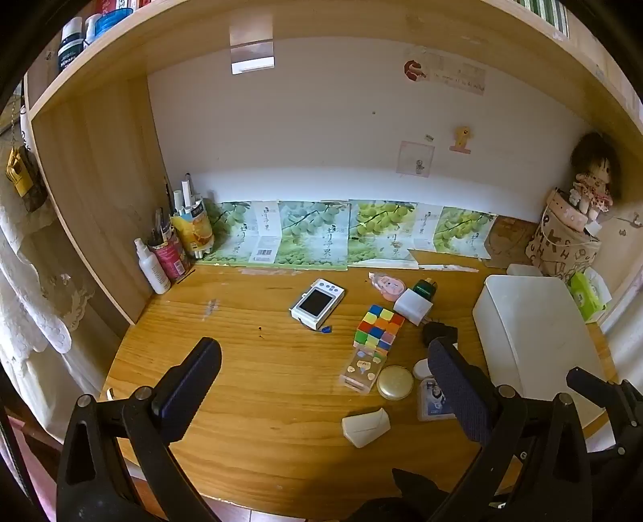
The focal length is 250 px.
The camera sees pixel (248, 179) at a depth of 49.0 centimeters.
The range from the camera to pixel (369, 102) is 36.7 centimeters.
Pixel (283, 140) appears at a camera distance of 43.1 centimeters.
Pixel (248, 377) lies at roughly 33.6 centimeters from the camera.
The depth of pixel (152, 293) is 45.2 centimeters.
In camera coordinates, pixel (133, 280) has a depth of 38.8 centimeters.
